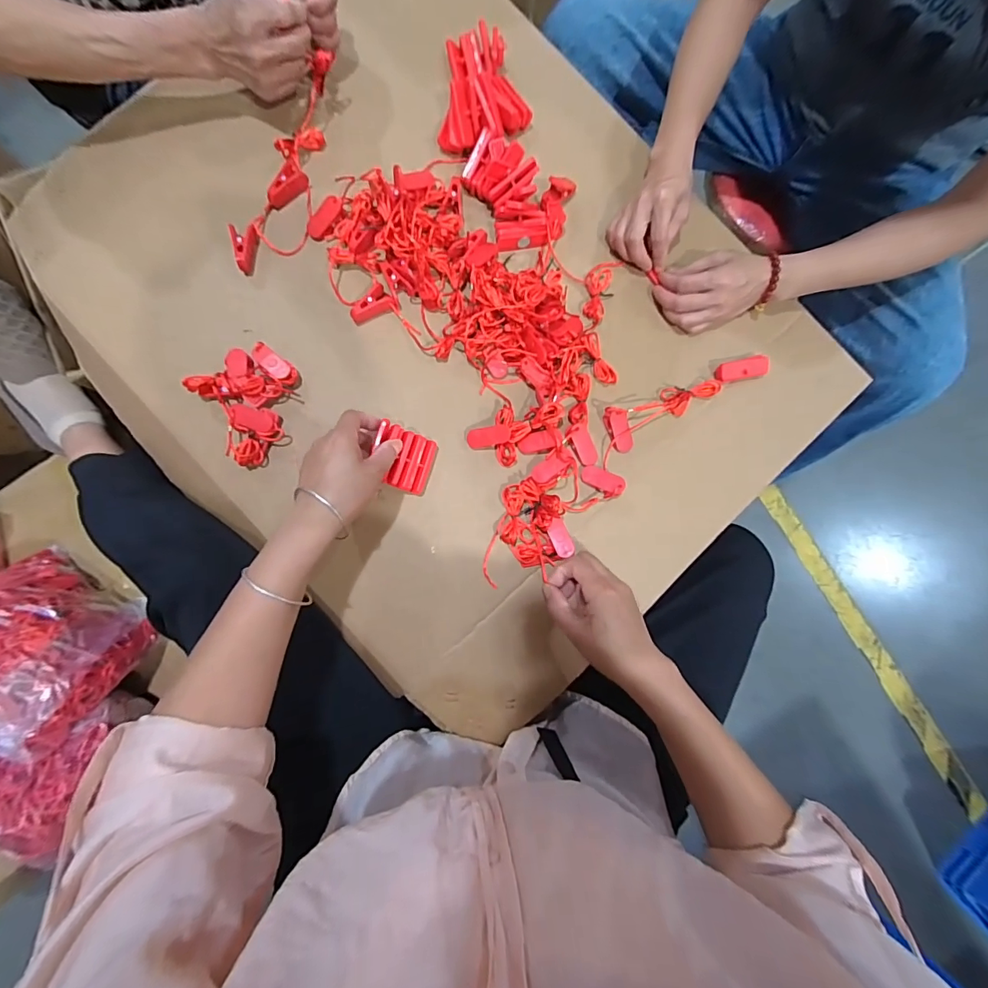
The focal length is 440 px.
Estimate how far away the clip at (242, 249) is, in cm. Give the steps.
Edges: (234, 226), (243, 274)
True span ≈ 5.3 cm
Span in pixels = sqrt((243 - 234)^2 + (274 - 226)^2) = 49 px
Distance from the camera = focal length * true span / span in pixels = 440 * 5.3 / 49 = 47.6 cm
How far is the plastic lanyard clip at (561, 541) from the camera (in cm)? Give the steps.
Edges: (553, 518), (569, 558)
True span ≈ 4.5 cm
Span in pixels = sqrt((569 - 553)^2 + (558 - 518)^2) = 43 px
Distance from the camera = focal length * true span / span in pixels = 440 * 4.5 / 43 = 46.0 cm
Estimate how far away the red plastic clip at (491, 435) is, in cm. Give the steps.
Edges: (466, 441), (510, 434)
True span ≈ 4.8 cm
Span in pixels = sqrt((510 - 466)^2 + (441 - 434)^2) = 45 px
Distance from the camera = focal length * true span / span in pixels = 440 * 4.8 / 45 = 46.9 cm
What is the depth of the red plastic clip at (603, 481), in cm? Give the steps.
Edges: (581, 469), (623, 491)
True span ≈ 5.1 cm
Span in pixels = sqrt((623 - 581)^2 + (491 - 469)^2) = 47 px
Distance from the camera = focal length * true span / span in pixels = 440 * 5.1 / 47 = 47.7 cm
